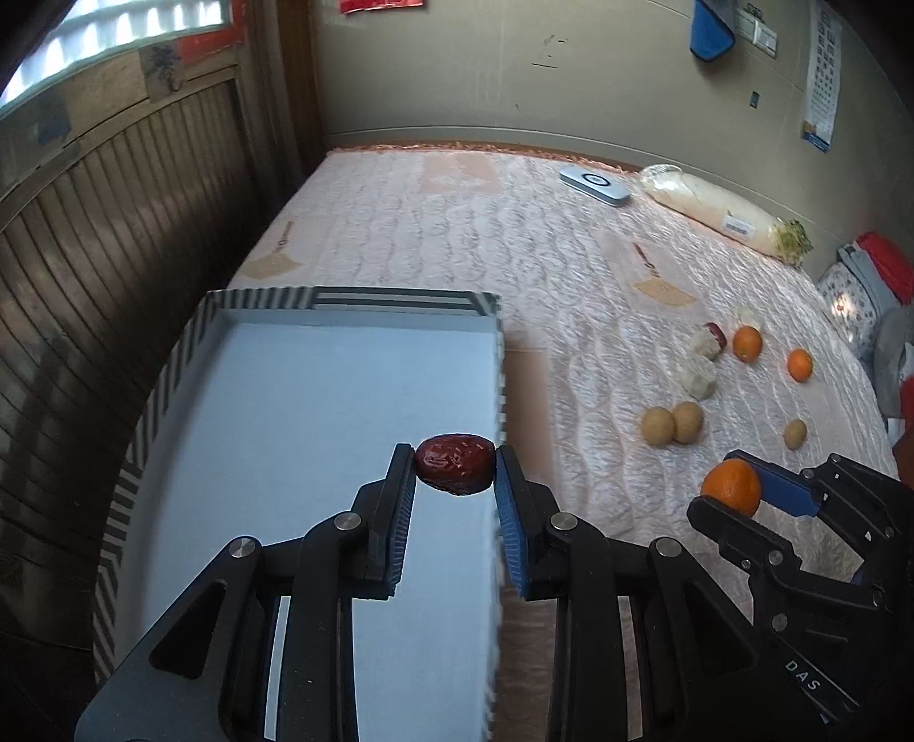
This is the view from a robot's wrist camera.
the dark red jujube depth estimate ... 10.9 centimeters
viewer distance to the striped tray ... 18.4 centimeters
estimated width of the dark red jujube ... 2.6 centimeters
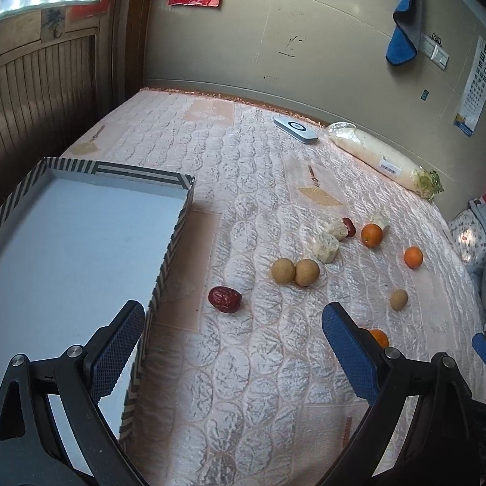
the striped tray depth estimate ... 19.6 centimeters
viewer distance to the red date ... 18.5 centimeters
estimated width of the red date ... 2.8 centimeters
